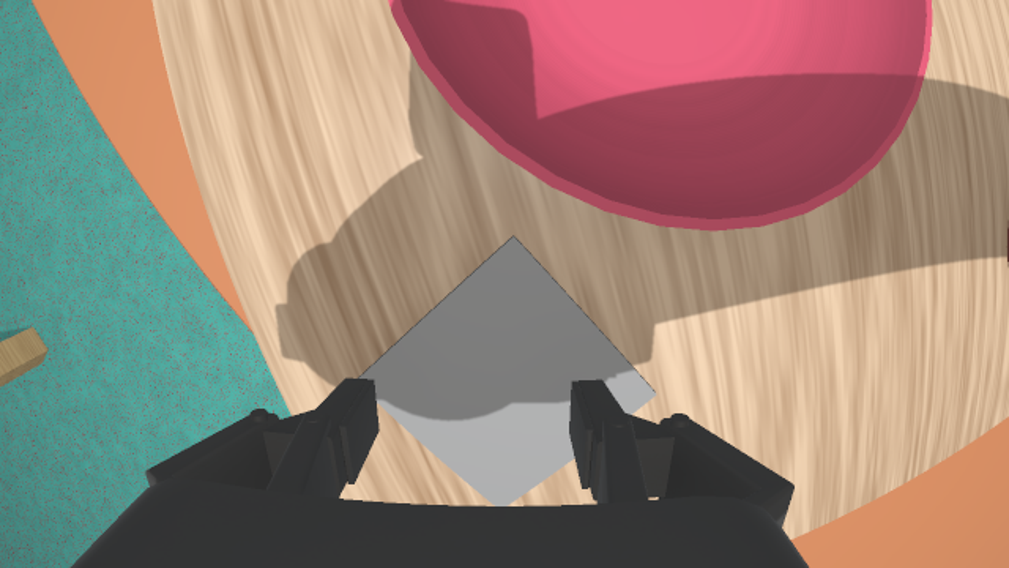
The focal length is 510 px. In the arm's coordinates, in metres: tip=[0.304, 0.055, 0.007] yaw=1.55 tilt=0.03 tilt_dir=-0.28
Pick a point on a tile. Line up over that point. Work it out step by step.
Tile: at (500, 376)
Going straight down, the gripper lands at: (479, 359)
Error right in the picture ≈ 0.007 m
Error up in the picture ≈ -0.007 m
Picture right, in the arm's axes = (cos(yaw), sin(yaw)) = (cos(1.55), sin(1.55)) = (0.021, 1.000)
Picture up, in the arm's axes = (-sin(yaw), cos(yaw)) = (-1.000, 0.021)
Move = error right · picture right + error up · picture up = 0.007 · (0.021, 1.000) + (-0.007) · (-1.000, 0.021) = (0.007, 0.007) m
Goal = tip + move = (0.304, 0.055) + (0.007, 0.007) = (0.311, 0.062) m
Length of the move = √(0.007² + 0.007²) = 0.010 m
Lined up to begin with (within 0.02 m)? 0.010 < 0.02, so yes
